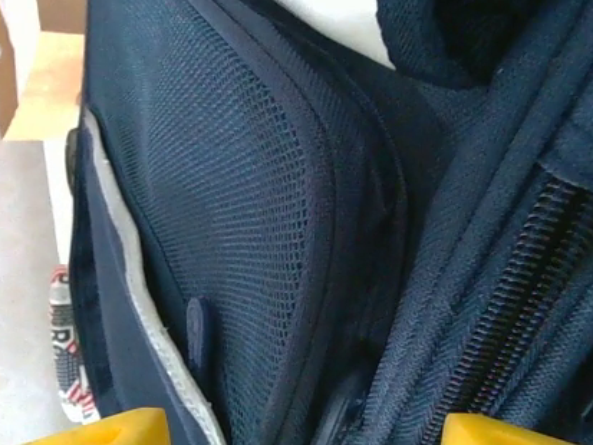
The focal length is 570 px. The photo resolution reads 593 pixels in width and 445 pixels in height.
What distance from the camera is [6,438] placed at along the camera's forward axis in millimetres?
676

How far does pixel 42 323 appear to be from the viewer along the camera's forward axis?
2.333 feet

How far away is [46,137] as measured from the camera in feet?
1.887

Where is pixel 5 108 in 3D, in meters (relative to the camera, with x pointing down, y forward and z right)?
(-0.114, 0.563, -0.290)

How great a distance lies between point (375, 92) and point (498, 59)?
3.5 cm

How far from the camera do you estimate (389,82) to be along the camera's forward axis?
0.128m

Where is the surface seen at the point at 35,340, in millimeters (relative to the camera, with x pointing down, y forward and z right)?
(148, 704, -326)

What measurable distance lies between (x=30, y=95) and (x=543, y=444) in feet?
1.658

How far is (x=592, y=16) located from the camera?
8.6 cm

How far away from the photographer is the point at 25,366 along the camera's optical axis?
0.695 meters

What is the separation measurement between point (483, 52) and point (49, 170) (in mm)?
632

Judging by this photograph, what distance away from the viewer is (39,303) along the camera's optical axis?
0.711 metres

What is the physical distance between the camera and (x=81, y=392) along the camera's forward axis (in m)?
0.565

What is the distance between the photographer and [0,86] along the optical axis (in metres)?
0.572

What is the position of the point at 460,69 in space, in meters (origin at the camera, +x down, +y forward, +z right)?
(-0.029, 0.105, 0.031)
